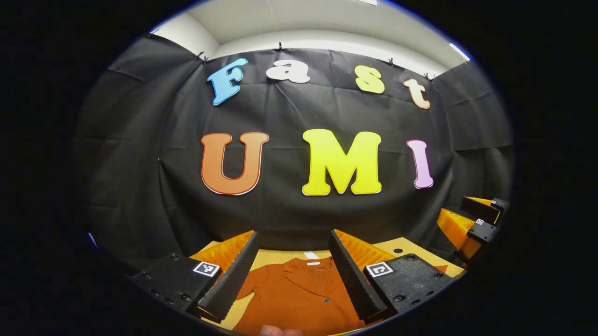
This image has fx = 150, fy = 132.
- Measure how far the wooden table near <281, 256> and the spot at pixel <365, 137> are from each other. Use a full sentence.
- The segment joining the wooden table near <281, 256> and the spot at pixel <365, 137> has a length of 732 mm.
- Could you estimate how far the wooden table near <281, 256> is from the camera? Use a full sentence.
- The camera is separated from the wooden table near <281, 256> by 579 mm.
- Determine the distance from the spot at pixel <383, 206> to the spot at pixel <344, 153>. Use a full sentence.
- The spot at pixel <383, 206> and the spot at pixel <344, 153> sit about 347 mm from each other.
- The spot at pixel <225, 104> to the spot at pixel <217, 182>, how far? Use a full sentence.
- The spot at pixel <225, 104> and the spot at pixel <217, 182> sit about 445 mm from each other.
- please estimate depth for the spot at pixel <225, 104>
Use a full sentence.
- The picture puts the spot at pixel <225, 104> at a depth of 632 mm.
